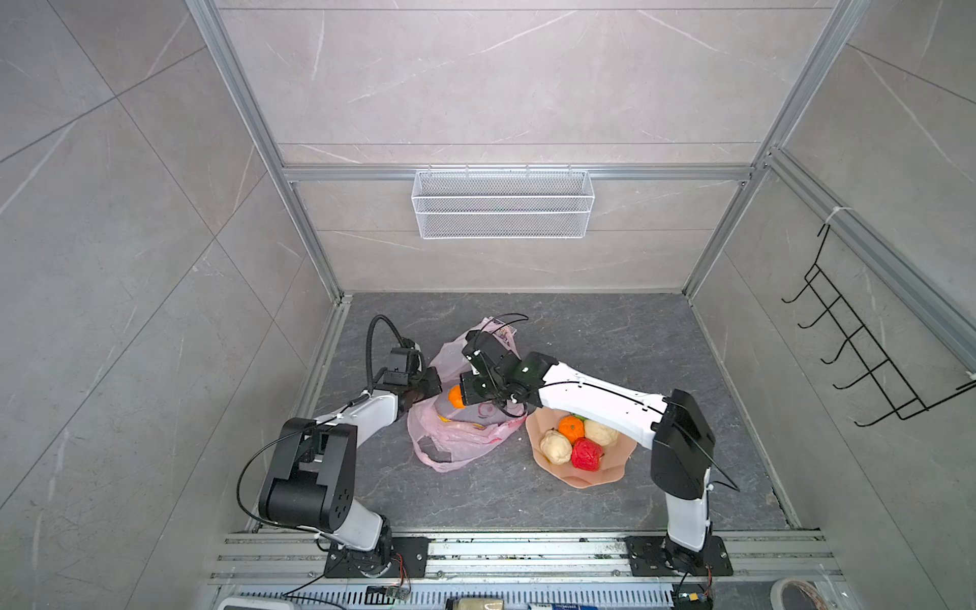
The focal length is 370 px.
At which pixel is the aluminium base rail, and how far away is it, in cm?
(794, 570), 74.6 cm
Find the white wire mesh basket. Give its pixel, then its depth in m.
(467, 194), 0.938 m
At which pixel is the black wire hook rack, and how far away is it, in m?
(904, 401), 0.594 m
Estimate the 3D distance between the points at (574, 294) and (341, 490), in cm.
94.7
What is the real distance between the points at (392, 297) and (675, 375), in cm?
89.4
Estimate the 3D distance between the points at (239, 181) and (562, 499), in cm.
100.5
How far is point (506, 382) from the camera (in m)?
0.624
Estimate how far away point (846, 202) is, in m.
0.728
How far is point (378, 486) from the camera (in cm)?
84.2
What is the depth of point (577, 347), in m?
1.093
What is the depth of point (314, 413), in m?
0.960
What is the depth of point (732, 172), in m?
0.943
